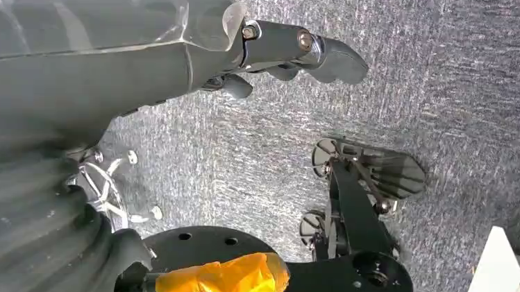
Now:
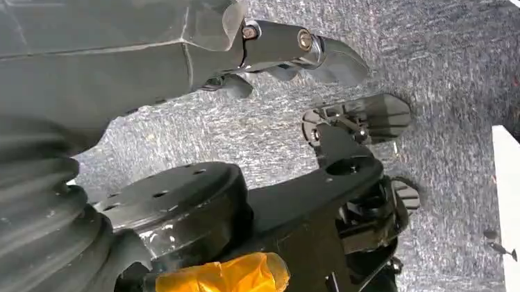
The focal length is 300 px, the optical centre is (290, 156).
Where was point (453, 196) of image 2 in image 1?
[429, 270]
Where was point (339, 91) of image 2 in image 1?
[363, 132]
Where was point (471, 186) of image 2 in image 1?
[450, 268]
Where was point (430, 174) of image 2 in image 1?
[417, 242]
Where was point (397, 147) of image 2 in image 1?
[397, 206]
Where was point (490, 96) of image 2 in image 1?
[504, 198]
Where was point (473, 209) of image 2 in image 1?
[443, 287]
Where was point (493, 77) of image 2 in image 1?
[514, 183]
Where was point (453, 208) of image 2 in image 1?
[424, 279]
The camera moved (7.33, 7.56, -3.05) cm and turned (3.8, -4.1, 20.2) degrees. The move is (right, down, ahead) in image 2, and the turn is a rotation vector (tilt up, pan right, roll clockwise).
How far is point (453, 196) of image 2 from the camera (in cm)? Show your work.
Same point in image 1: (429, 270)
Lens distortion: small
With the camera's turn undone = (429, 270) rotated by (-3.8, 4.1, -20.2) degrees = (496, 235)
Disparity in x = 496 - 453 = 43 px
Pixels from centre = 496 - 290 = 206 px
Depth = (focal length * move right - pixels from centre * move ahead) / disparity = (300 * 7.33 - 206 * (-3.05)) / 43 = (2199 - (-628.3)) / 43 = 2827.3 / 43 = 65.8 cm
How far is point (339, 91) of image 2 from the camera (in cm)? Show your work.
Same point in image 1: (363, 132)
Lens distortion: small
With the camera's turn undone = (363, 132) rotated by (-3.8, 4.1, -20.2) degrees = (376, 123)
Disparity in x = 376 - 339 = 37 px
Pixels from centre = 376 - 290 = 86 px
Depth = (focal length * move right - pixels from centre * move ahead) / disparity = (300 * 7.33 - 86 * (-3.05)) / 37 = (2199 - (-262.3)) / 37 = 2461.3 / 37 = 66.5 cm
